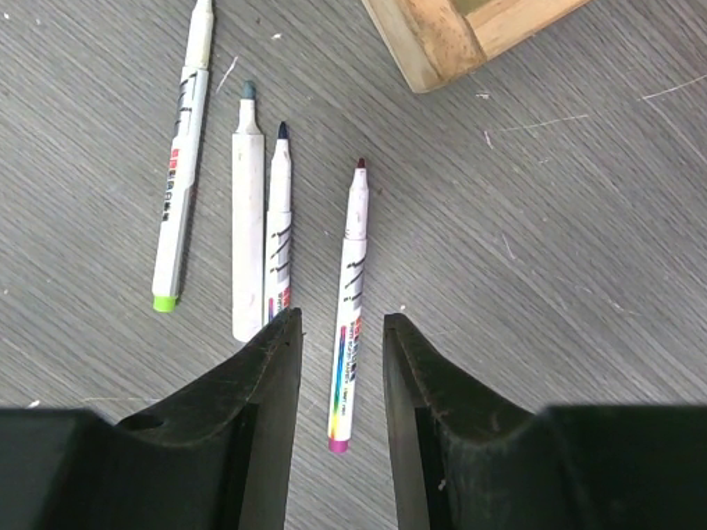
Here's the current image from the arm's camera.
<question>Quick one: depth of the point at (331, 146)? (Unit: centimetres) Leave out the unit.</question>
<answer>22.5</answer>
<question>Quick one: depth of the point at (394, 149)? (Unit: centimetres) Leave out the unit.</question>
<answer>22.7</answer>
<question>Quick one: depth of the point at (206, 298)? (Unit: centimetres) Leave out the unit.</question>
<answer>23.8</answer>
